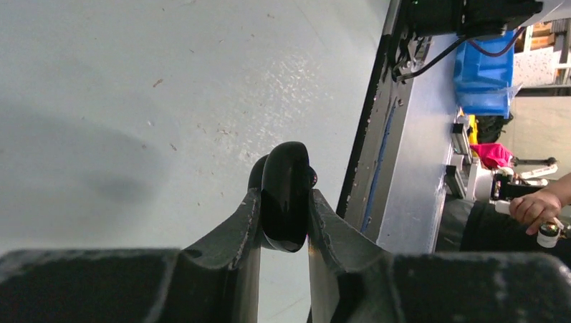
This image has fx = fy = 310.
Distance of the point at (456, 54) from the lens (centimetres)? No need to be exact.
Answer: I'd say 75 centimetres.
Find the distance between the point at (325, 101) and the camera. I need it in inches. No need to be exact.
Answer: The camera is 12 inches from the point at (325, 101).
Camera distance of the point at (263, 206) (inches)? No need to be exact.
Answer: Maybe 5 inches.
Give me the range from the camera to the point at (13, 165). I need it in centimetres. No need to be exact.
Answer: It's 13 centimetres away.
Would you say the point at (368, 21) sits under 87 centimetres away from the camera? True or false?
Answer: true
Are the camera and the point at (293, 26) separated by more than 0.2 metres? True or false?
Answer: true
